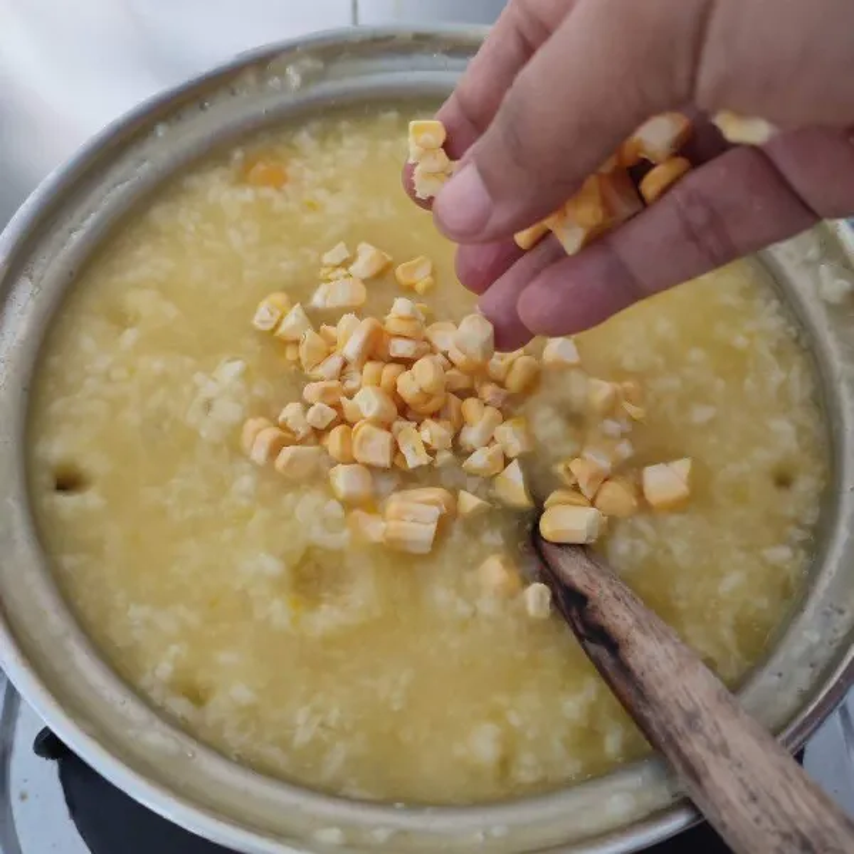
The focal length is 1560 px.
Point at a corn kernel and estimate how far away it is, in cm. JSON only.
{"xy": [571, 524], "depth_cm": 38.2}
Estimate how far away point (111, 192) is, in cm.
43.2
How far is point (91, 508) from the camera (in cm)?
39.1
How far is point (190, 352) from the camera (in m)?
0.41
